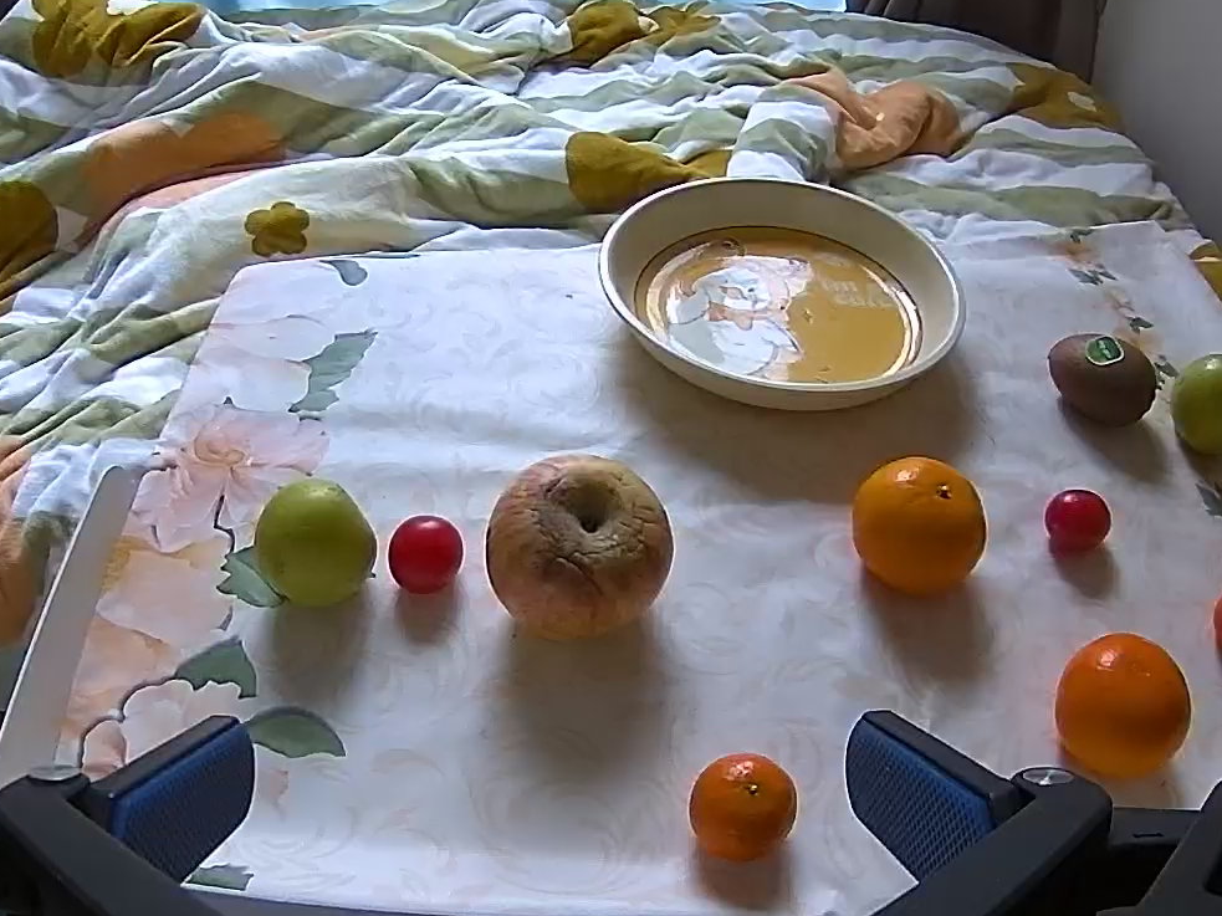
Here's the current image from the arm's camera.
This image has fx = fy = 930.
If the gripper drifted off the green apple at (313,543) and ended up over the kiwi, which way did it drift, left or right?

right

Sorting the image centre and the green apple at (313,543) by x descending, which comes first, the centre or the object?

the centre

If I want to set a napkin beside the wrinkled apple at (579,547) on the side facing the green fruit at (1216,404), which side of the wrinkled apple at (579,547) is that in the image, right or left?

right

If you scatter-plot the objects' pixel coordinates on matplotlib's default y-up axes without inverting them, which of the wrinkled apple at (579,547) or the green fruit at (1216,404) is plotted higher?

the wrinkled apple

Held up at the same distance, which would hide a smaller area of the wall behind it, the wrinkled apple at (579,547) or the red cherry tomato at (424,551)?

the red cherry tomato

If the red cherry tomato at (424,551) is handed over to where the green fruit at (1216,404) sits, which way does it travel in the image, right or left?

right

